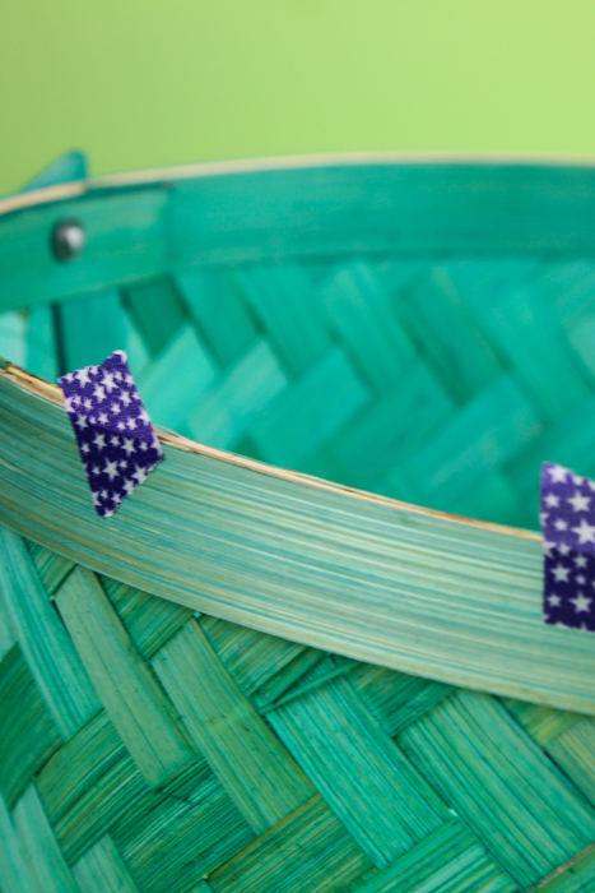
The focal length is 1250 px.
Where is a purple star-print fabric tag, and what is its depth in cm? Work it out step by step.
Pixel: (110, 430)
Edge pixels: (98, 366), (115, 512)
Size in pixels = sqrt((115 - 98)**2 + (512 - 366)**2) = 147 px
True size ~ 2.0 cm
Depth = focal length * true size / size in pixels = 1250 * 2.0 / 147 = 17.0 cm
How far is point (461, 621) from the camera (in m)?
0.160
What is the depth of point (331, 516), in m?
0.161
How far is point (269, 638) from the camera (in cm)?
16.4
